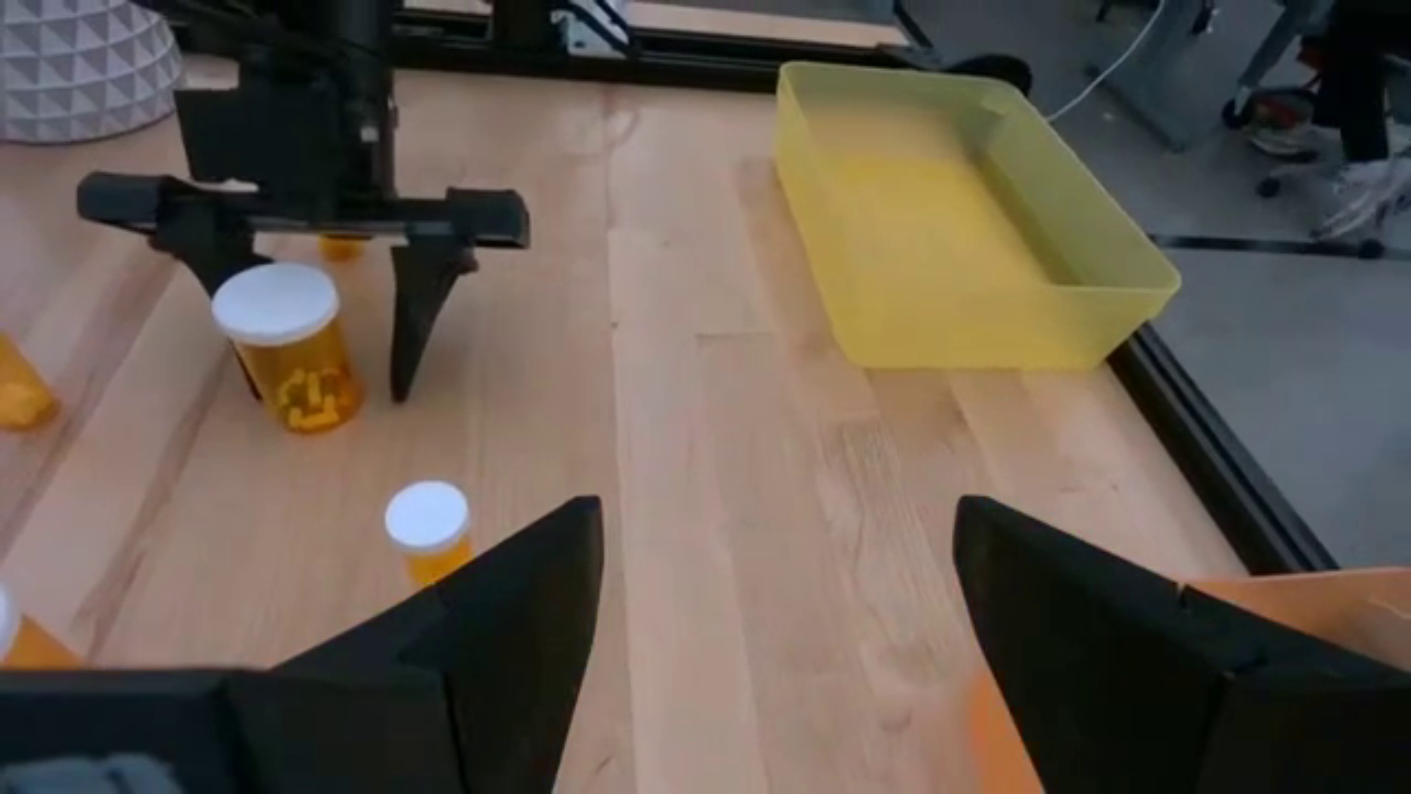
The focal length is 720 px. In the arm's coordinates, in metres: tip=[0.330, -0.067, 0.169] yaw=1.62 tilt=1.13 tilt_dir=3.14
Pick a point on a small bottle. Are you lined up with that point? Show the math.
Small bottle: at (31, 651)
Where the gripper would land if lowered straight down: below the image
Offset right in the image: about -0.195 m
Offset up in the image: about 0.029 m
Image right, in the arm's axes = (cos(yaw), sin(yaw)) = (cos(1.62), sin(1.62)) = (-0.049, 0.999)
Image up, in the arm's axes = (-sin(yaw), cos(yaw)) = (-0.999, -0.049)
Move = offset right * image right + offset up * image up = -0.195 * (-0.049, 0.999) + 0.029 * (-0.999, -0.049) = (-0.019, -0.196) m
Goal = tip + move = (0.330, -0.067) + (-0.019, -0.196) = (0.311, -0.263) m
Distance to move = sqrt((-0.019)^2 + (-0.196)^2) = 0.197 m
Lined up (within 0.02 m)? 0.197 >= 0.02, so no
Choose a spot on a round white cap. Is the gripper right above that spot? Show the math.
Round white cap: at (276, 301)
Where the gripper would land if lowered straight down: below the image
Offset right in the image: about -0.175 m
Offset up in the image: about 0.166 m
Image right, in the arm's axes = (cos(yaw), sin(yaw)) = (cos(1.62), sin(1.62)) = (-0.049, 0.999)
Image up, in the arm's axes = (-sin(yaw), cos(yaw)) = (-0.999, -0.049)
Move = offset right * image right + offset up * image up = -0.175 * (-0.049, 0.999) + 0.166 * (-0.999, -0.049) = (-0.157, -0.183) m
Goal = tip + move = (0.330, -0.067) + (-0.157, -0.183) = (0.173, -0.250) m
Distance to move = sqrt((-0.157)^2 + (-0.183)^2) = 0.241 m
Lined up (within 0.02 m)? 0.241 >= 0.02, so no
